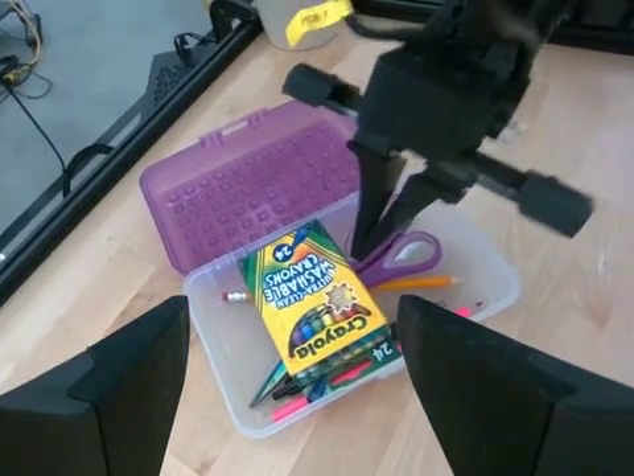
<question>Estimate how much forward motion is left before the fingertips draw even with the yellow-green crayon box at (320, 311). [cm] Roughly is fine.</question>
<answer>16 centimeters</answer>
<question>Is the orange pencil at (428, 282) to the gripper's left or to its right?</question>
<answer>Right</answer>
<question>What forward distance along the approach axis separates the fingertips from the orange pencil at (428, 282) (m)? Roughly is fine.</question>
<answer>0.20 meters</answer>
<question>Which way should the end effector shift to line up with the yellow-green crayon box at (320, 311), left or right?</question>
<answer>Right</answer>
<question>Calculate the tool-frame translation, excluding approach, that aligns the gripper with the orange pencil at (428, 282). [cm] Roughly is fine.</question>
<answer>Right by 12 centimeters, down by 9 centimeters</answer>
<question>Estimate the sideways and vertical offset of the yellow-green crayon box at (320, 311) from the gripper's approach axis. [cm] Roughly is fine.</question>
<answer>Right by 3 centimeters, down by 9 centimeters</answer>
